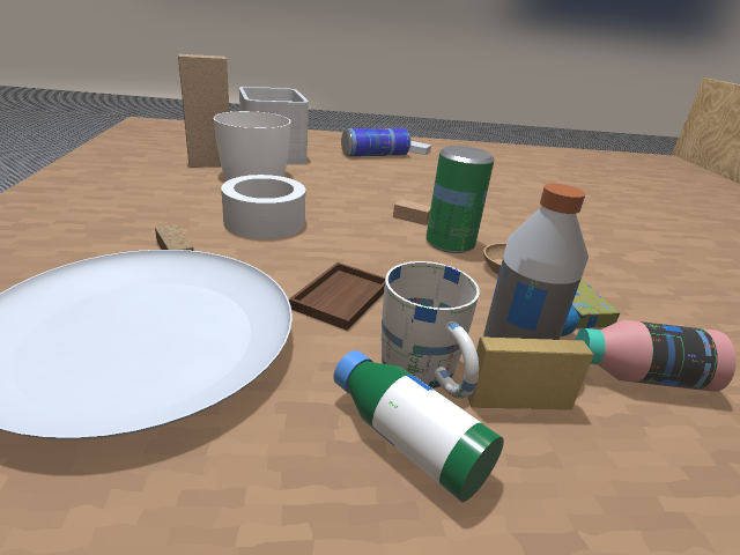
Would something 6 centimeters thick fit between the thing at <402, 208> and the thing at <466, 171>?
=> no
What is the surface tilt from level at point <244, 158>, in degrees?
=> 83
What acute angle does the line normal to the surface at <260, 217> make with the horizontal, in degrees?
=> 0
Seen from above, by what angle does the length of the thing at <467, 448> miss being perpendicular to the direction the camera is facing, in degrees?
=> 45
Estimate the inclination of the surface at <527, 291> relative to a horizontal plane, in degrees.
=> 90
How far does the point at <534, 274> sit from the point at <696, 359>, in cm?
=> 16
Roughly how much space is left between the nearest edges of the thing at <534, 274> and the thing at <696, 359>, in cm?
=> 2
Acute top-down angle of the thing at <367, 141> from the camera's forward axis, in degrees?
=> 65
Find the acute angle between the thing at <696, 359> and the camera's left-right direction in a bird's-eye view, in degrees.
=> 4
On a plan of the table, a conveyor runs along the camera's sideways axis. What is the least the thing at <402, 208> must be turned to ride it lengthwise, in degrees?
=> 23
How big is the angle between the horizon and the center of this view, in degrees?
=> 29
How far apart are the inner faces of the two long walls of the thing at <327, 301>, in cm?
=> 6
